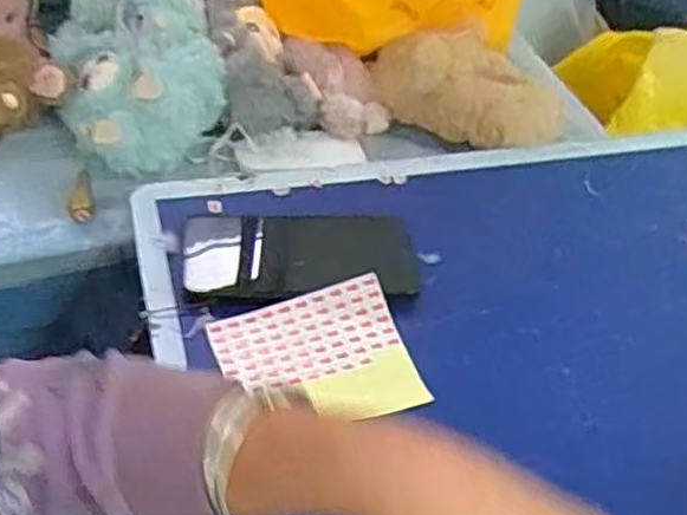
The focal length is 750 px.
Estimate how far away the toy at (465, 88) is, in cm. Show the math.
Opposite edges: (377, 53), (561, 124)
Physical size ≈ 17.2 cm
Apparent size = sqrt((561 - 377)^2 + (124 - 53)^2) = 197 px
Distance = focal length * physical size / apparent size = 750 * 17.2 / 197 = 65.5 cm
